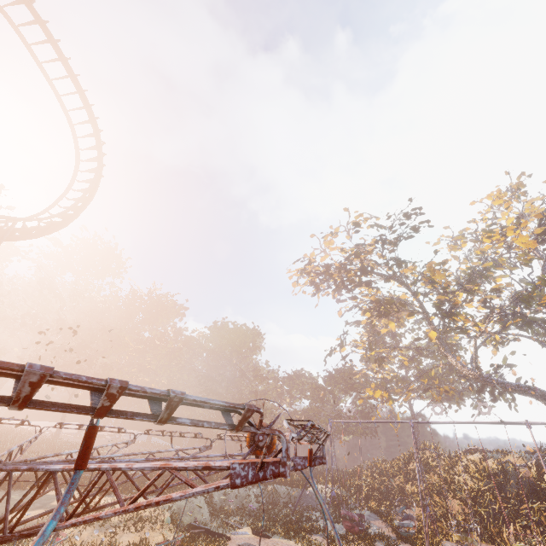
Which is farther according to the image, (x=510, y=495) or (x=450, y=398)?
(x=450, y=398)

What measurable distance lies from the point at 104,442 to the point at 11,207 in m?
65.3

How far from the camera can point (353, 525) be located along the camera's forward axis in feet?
53.4

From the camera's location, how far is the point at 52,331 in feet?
164

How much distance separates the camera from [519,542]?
15023 millimetres

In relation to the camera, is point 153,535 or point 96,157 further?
point 96,157

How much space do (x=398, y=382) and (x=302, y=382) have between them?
24964 mm

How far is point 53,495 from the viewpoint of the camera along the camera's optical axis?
16.1m

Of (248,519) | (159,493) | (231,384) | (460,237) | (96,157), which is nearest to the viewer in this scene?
(159,493)

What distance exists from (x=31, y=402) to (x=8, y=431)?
2394 inches

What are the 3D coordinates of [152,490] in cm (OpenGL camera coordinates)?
(-210, -379, -475)

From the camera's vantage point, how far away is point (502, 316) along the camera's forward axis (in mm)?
26578

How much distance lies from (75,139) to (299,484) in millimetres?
33645

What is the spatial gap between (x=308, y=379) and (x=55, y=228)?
6297 centimetres

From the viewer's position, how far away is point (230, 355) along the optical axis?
195ft

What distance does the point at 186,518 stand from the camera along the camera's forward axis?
15789 millimetres

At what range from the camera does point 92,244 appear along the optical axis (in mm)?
60812

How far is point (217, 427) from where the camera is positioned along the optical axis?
1.62 metres

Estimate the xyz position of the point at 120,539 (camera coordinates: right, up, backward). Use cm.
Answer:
(-657, -1151, -1178)

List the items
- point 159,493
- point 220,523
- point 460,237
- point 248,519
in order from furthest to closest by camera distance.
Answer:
point 460,237 → point 248,519 → point 220,523 → point 159,493

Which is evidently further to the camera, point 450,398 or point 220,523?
point 450,398

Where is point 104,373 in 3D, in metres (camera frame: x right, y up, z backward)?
(-32.21, -19.16, -52.19)

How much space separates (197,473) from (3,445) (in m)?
47.1
